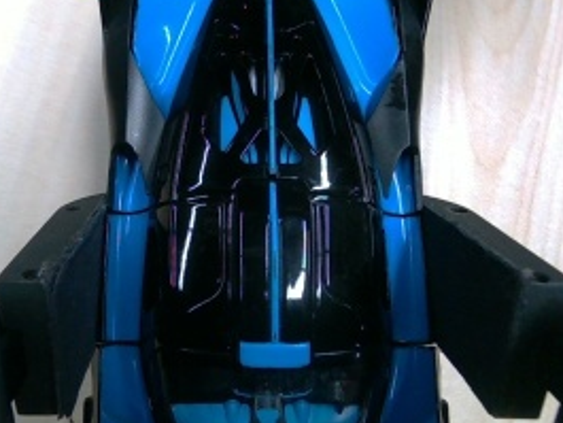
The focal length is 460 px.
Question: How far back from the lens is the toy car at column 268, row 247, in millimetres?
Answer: 73

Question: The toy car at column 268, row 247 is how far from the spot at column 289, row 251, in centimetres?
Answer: 0.3

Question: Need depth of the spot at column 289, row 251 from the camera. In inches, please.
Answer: 2.9

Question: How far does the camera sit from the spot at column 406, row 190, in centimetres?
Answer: 8.5

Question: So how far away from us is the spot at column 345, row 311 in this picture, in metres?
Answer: 0.077

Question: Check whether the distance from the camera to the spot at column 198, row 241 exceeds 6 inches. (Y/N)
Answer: N

